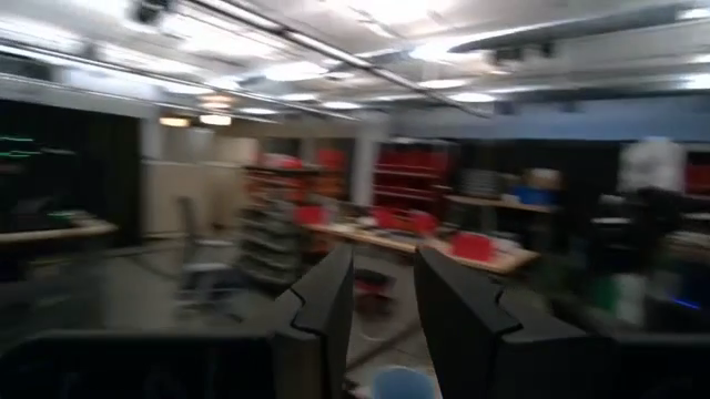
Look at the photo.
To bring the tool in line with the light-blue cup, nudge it right.
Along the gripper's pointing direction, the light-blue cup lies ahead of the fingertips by 21.1 centimetres.
